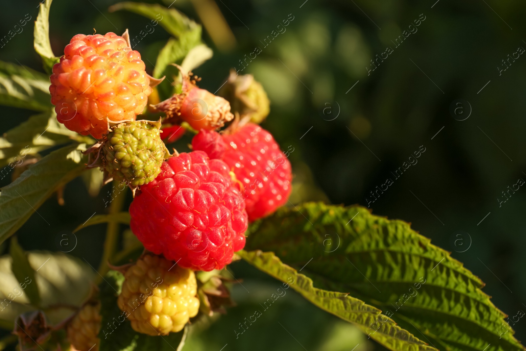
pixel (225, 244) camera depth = 113 mm.
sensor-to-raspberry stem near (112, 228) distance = 141 mm.
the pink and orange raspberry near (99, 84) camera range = 105 mm.
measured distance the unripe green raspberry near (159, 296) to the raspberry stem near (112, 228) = 31 mm.
